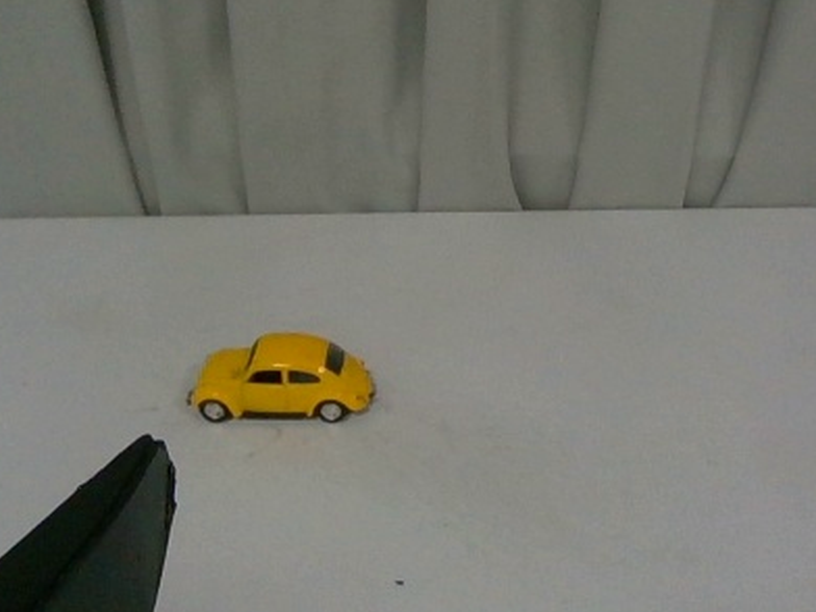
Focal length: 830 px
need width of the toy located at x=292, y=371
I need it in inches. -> 1.8 inches
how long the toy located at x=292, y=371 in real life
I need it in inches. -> 3.9 inches
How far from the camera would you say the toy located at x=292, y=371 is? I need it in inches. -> 18.0 inches
